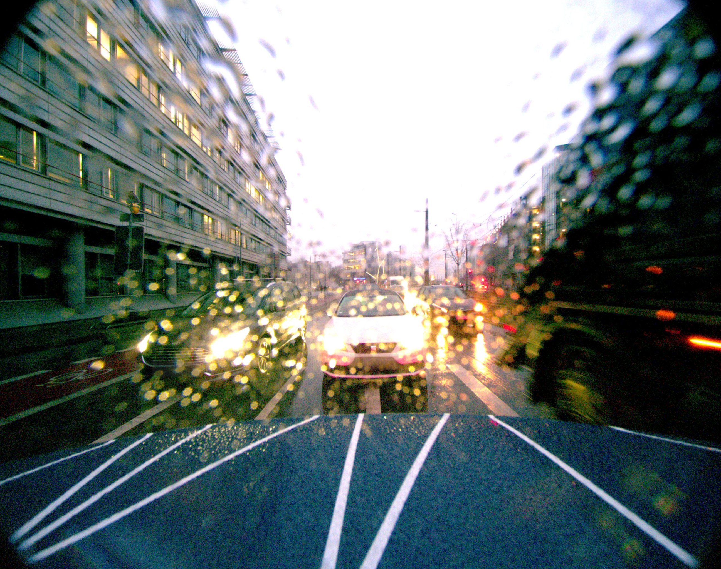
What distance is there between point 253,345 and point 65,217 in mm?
12346

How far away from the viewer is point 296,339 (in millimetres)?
6808

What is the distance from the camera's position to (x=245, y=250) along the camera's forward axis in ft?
90.8

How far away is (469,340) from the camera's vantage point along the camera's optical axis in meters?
7.22

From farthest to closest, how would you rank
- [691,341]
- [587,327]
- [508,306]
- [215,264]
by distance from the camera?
1. [215,264]
2. [508,306]
3. [587,327]
4. [691,341]

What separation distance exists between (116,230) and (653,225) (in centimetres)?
1771

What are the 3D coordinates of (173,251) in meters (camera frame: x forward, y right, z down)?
(16.95, -12.63, -2.37)

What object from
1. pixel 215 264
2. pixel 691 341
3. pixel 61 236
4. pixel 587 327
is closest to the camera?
pixel 691 341

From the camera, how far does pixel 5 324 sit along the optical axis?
872cm

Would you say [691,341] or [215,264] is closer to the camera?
[691,341]

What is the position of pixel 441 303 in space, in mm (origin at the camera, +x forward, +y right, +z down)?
(8993, 2825, 576)

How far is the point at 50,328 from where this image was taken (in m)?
9.87

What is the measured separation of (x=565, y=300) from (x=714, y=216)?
927mm

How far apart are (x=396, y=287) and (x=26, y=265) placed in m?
22.2

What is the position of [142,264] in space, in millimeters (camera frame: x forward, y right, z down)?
(10833, -9407, -957)

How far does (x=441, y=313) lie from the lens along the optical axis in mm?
8839

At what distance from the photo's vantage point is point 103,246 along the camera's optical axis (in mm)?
12992

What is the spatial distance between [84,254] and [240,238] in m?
15.9

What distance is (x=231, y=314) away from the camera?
6064 millimetres

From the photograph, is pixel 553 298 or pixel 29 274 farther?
pixel 29 274

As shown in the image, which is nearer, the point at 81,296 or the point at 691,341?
the point at 691,341

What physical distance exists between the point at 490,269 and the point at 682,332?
1621 inches

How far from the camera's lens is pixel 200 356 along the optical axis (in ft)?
11.6
